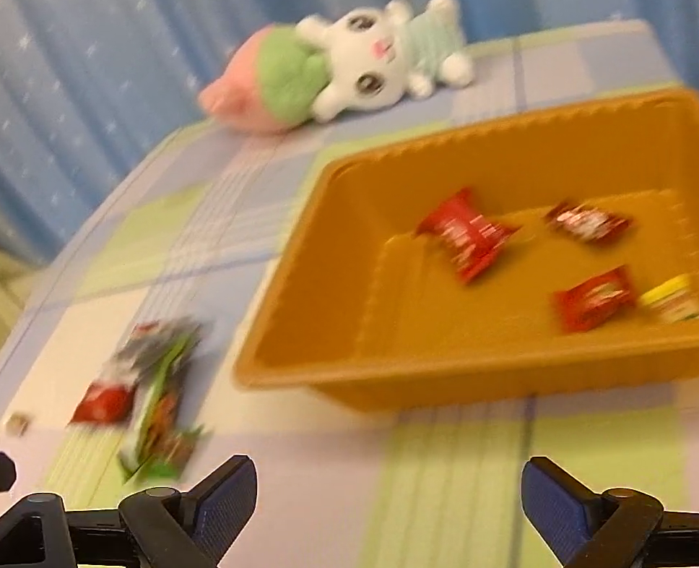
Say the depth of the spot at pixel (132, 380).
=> It's 36.5 centimetres away.
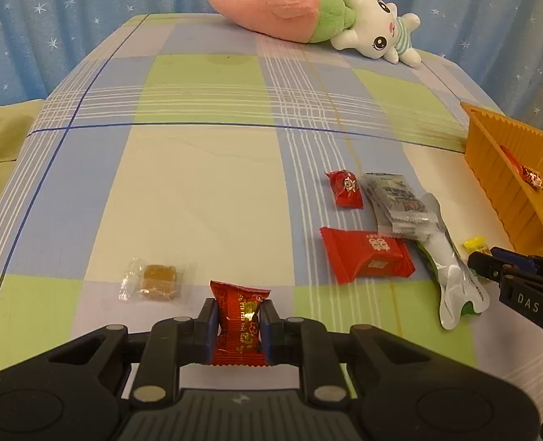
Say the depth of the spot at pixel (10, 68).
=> It's 59.3 centimetres away.
